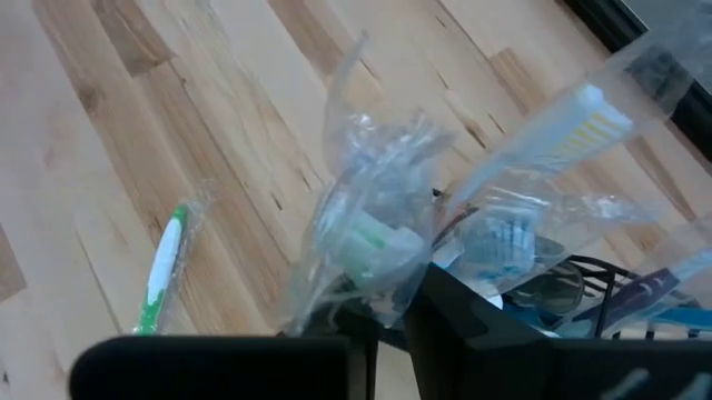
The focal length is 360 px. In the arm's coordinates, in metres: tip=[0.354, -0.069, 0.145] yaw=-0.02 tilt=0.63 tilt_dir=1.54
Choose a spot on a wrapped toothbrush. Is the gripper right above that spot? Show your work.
Wrapped toothbrush: pixel (373, 240)
Going straight down, the gripper lands at: (369, 284)
Error right in the image ~ -0.007 m
Error up in the image ~ 0.003 m
Image right, in the arm's axes = (cos(yaw), sin(yaw)) = (cos(-0.02), sin(-0.02)) = (1.000, -0.020)
Image up, in the arm's axes = (-sin(yaw), cos(yaw)) = (0.020, 1.000)
Move = error right * image right + error up * image up = -0.007 * (1.000, -0.020) + 0.003 * (0.020, 1.000) = (-0.007, 0.003) m
New position = tip + move = (0.354, -0.069) + (-0.007, 0.003) = (0.347, -0.066) m
Distance to move = sqrt((-0.007)**2 + 0.003**2) = 0.008 m
Lined up (within 0.02 m)? 0.008 < 0.02, so yes
